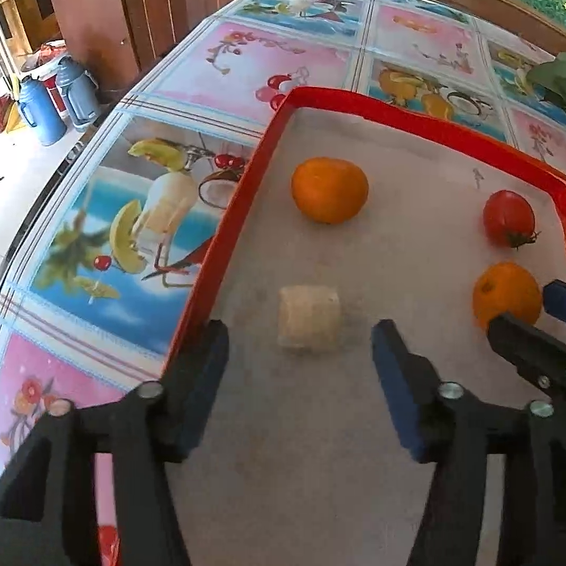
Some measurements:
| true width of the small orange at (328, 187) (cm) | 3.6 |
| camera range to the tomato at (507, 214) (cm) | 14.3 |
